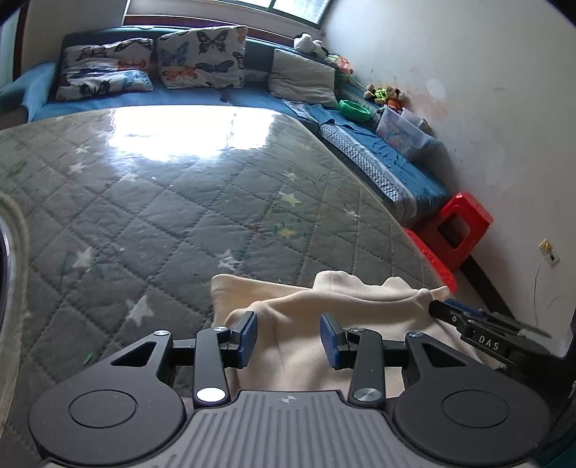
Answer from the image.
Query: Who is nearer to the camera, point [453, 251] or the table at [151, 202]?
[A] point [453, 251]
[B] the table at [151, 202]
Result: B
Query: what is distance of point [370, 279] to the camera
[A] 46 cm
[B] 28 cm
Result: B
Query: From where the camera sits, does point [261, 233] lie nearer than point [466, 335]?
[A] Yes
[B] No
Result: B
